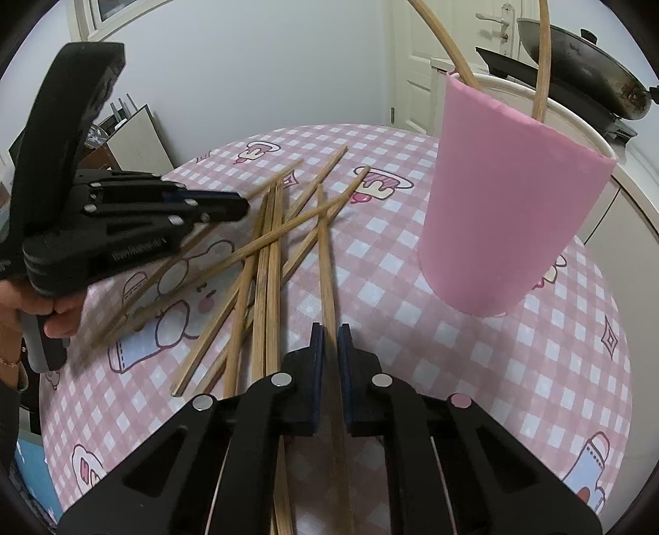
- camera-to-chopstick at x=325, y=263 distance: 15.2 cm
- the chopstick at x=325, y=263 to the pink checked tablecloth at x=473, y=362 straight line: 10.2 cm
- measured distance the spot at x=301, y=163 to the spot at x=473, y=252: 18.5 cm
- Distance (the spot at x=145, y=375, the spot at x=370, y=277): 15.8 cm
